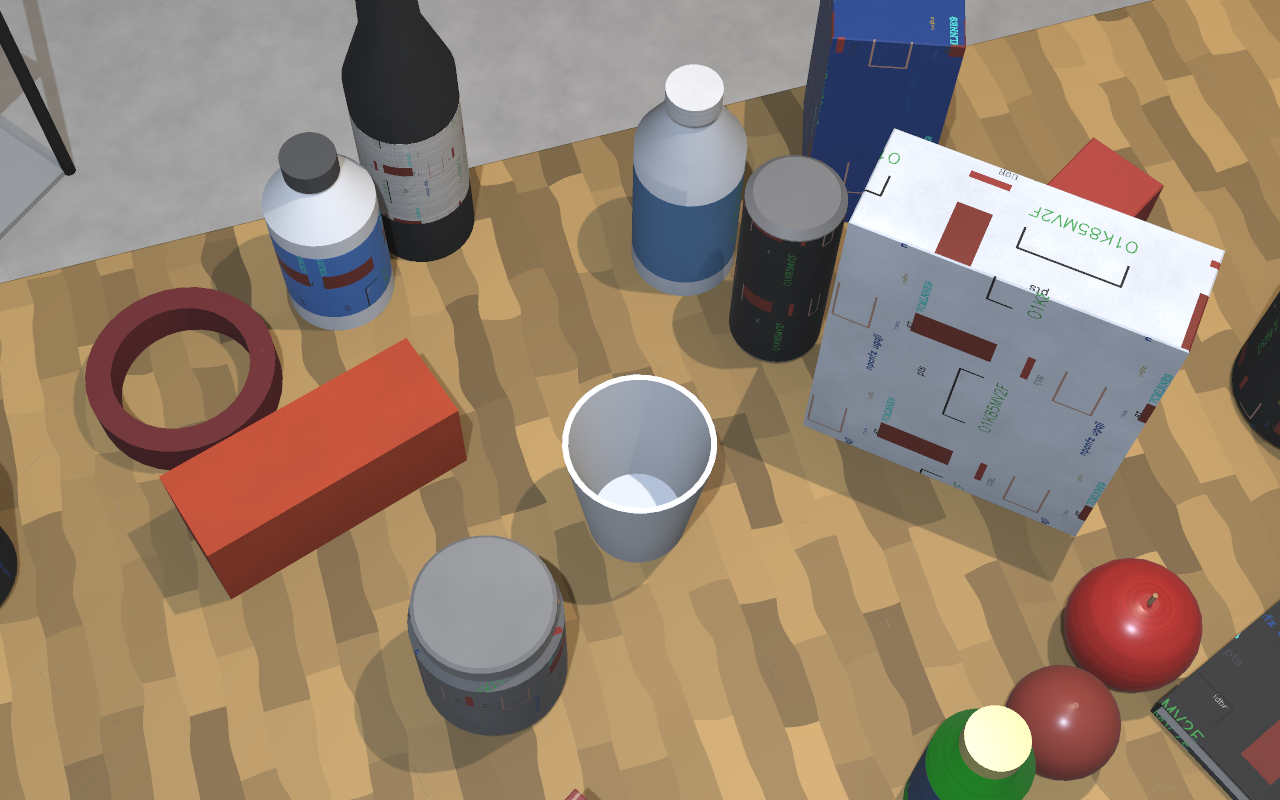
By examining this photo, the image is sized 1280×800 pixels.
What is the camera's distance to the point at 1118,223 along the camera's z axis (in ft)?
2.507

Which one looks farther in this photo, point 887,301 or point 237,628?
point 237,628

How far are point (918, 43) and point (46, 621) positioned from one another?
54.4cm

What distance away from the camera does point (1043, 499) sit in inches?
35.23

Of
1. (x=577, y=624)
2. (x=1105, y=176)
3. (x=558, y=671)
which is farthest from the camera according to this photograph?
(x=1105, y=176)

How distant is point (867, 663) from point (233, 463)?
13.55 inches

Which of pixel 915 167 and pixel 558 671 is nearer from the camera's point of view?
pixel 915 167

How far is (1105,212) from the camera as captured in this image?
76.7 cm

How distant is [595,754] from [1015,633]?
0.231m

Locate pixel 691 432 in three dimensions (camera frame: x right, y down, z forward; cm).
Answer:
(2.7, 1.7, 86.5)

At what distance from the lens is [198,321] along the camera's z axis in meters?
0.958

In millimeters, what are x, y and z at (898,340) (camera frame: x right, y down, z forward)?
(127, -29, 827)

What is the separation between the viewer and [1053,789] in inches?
33.43

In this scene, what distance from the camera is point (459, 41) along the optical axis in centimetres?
220.8

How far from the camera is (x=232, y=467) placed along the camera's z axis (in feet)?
2.821

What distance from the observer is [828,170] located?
86.2cm

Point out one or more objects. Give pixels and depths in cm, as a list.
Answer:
- jar (489, 635): 78.1 cm

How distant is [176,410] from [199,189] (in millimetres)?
1216
